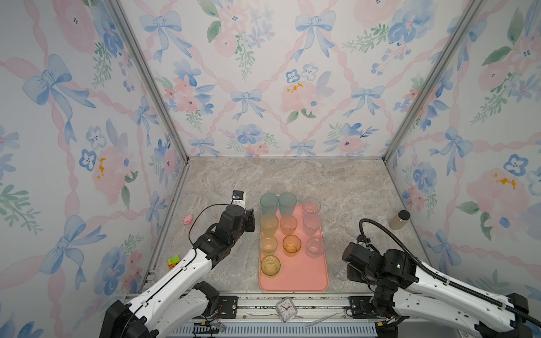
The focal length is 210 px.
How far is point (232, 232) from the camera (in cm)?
60.8
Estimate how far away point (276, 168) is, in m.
1.205
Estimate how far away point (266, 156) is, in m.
1.274
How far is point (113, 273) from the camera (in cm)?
70.8
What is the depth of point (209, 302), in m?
0.644
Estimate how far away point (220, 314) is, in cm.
73.8
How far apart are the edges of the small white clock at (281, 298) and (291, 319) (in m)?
0.072
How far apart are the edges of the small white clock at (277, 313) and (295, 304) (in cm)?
7.2
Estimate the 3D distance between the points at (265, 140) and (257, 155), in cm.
12.7
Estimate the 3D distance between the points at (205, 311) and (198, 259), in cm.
24.0
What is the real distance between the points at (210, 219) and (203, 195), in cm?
14.7
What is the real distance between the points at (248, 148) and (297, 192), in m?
0.400
